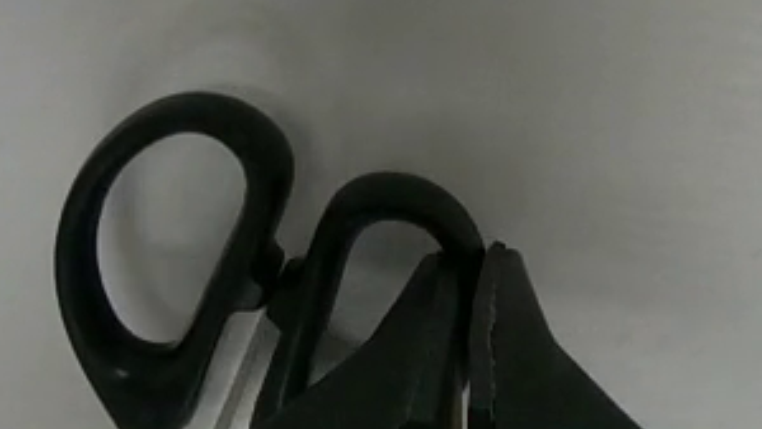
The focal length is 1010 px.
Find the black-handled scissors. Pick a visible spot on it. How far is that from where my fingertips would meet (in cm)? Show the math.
Where the fingertips would meet: pixel (477, 274), depth: about 14.9 cm
Black-handled scissors: pixel (143, 379), depth: about 15.6 cm
Forward = object depth - fingertip depth = 15.6 - 14.9 = 0.7 cm
Right of the fingertips: about -5.2 cm
Down from the fingertips: about 1.7 cm
Straight-line distance = sqrt(forward^2 + right^2 + down^2) = sqrt(0.7^2 + (-5.2)^2 + 1.7^2) = 5.5 cm
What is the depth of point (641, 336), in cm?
16.5
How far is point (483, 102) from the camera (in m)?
0.15
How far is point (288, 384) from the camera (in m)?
0.16
